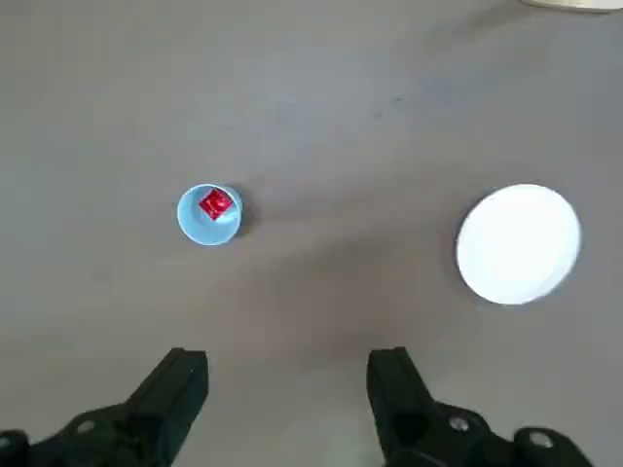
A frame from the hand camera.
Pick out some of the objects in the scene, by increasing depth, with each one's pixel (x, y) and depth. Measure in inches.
1. light blue cup: [193, 221]; 18.9 in
2. red cube: [216, 201]; 19.2 in
3. white object: [519, 242]; 22.1 in

